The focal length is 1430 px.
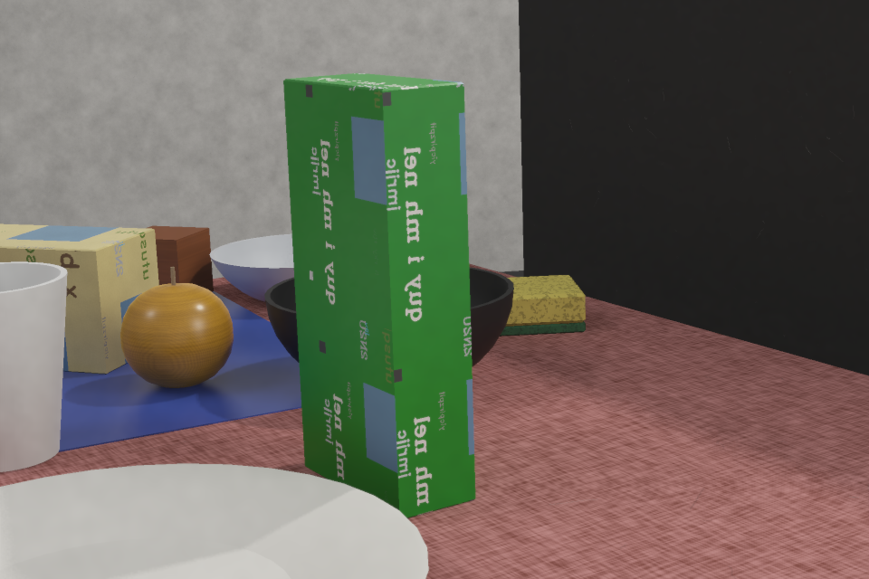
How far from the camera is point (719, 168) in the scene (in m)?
1.028

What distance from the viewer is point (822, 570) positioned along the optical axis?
53.9 centimetres

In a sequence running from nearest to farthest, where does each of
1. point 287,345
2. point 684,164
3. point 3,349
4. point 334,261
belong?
point 334,261, point 3,349, point 287,345, point 684,164

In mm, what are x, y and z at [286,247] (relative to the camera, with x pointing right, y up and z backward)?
(-109, 31, -1059)

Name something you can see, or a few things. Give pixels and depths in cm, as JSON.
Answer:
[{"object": "box", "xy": [383, 285], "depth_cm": 58.2}]

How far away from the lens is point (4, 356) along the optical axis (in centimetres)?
65.6

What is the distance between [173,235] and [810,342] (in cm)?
44.6

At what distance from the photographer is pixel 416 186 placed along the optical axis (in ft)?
1.890

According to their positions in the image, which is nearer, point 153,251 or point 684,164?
point 153,251

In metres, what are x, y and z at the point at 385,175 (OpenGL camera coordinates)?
(-0.020, 0.045, -0.567)

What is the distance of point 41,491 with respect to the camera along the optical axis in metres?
0.602

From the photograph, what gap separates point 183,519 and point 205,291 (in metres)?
0.227

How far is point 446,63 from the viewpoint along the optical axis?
4.165 m

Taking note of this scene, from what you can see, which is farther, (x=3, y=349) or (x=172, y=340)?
(x=172, y=340)

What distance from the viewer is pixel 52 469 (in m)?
0.677

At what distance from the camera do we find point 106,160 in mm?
4079

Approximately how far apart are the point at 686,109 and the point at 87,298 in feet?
1.526

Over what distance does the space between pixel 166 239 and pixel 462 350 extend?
0.438 metres
